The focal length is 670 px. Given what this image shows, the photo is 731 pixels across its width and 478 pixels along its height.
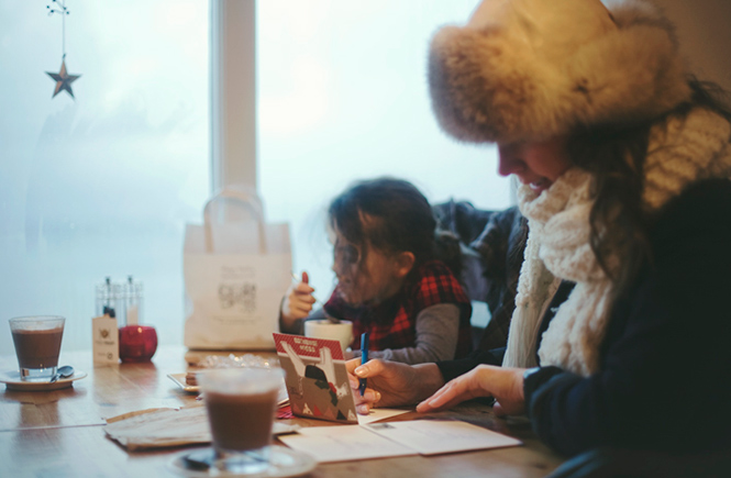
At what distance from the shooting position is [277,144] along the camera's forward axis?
2398mm

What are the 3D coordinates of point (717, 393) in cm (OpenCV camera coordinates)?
(42, 18, 79)

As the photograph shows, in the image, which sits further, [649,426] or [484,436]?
[484,436]

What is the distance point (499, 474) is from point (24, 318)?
1.07 metres

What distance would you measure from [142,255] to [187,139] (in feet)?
1.40

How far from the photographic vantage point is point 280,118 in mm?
2400

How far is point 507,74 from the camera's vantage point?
916mm

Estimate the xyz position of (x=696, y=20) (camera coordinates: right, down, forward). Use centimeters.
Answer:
(121, -80, 245)

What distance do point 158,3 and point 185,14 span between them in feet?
0.30

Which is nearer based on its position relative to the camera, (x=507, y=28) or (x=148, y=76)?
(x=507, y=28)

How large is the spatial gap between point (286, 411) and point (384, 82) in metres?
1.67

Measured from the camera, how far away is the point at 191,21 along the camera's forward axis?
2281 millimetres

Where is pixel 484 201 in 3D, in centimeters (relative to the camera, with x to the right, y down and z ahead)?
(49, -15, 276)

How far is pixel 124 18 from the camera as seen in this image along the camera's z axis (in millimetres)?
2170

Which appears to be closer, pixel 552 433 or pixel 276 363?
pixel 552 433

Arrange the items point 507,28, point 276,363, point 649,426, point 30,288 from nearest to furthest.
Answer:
point 649,426 < point 507,28 < point 276,363 < point 30,288

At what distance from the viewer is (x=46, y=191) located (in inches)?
82.7

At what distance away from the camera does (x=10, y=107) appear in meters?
2.05

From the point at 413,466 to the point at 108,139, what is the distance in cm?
171

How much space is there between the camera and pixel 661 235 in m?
0.88

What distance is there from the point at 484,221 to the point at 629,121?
1083 millimetres

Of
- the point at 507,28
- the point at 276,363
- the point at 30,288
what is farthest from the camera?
the point at 30,288

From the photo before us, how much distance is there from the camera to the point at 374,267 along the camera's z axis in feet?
5.96
